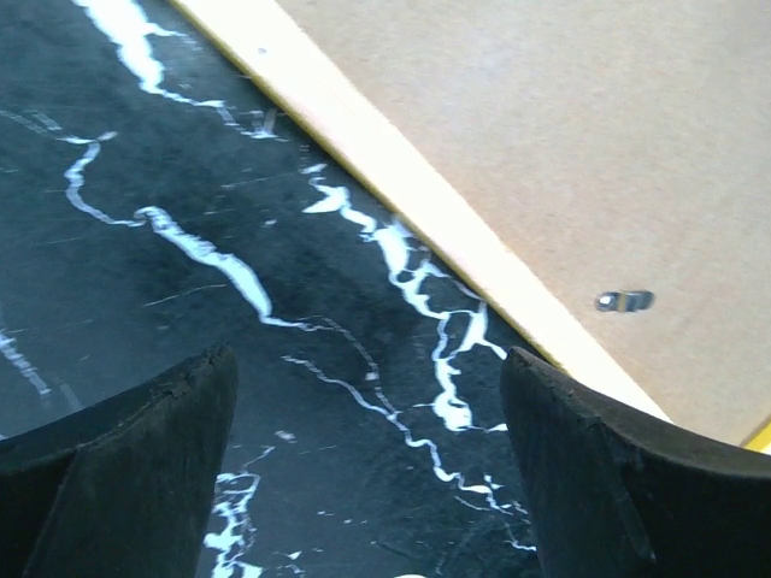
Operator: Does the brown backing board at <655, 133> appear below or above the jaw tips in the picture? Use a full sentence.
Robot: The brown backing board at <655, 133> appears above the jaw tips in the picture.
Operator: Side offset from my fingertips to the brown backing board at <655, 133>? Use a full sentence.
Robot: To be in line with the brown backing board at <655, 133>, the fingertips should slide 95 mm to the right.
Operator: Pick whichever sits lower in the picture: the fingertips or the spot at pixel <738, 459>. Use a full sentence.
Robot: The spot at pixel <738, 459> is lower in the picture.
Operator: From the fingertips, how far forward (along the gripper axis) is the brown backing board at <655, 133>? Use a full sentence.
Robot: Counting only the direction the gripper points, the brown backing board at <655, 133> is ahead of the jaw tips by 67 mm.
